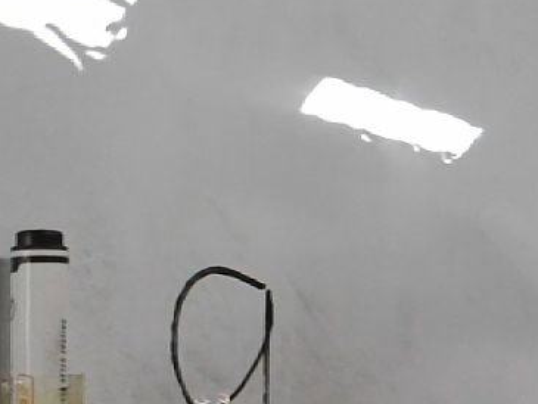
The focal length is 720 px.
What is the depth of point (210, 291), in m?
0.259
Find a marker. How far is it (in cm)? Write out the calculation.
Location: (39, 252)
Edges: (11, 370), (67, 370)
Size in the image = 67 - 11 = 56 px
Physical size: about 1.6 cm
Distance = focal length * physical size / size in the image = 720 * 1.6 / 56 = 20.6 cm
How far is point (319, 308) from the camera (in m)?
0.301
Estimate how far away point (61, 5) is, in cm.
22.2
